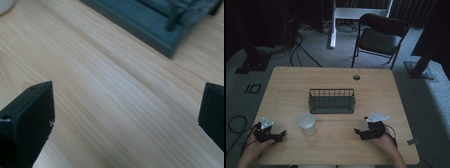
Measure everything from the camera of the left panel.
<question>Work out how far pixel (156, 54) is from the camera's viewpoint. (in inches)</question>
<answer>7.7 inches</answer>
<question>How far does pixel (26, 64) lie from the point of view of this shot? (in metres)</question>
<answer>0.190 metres</answer>
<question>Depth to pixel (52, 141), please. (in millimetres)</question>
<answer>149 millimetres</answer>
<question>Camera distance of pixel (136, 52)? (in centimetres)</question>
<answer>19.7 centimetres</answer>
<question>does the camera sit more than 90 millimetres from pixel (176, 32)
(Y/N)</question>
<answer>Y</answer>
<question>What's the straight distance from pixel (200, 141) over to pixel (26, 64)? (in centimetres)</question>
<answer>17.8 centimetres</answer>
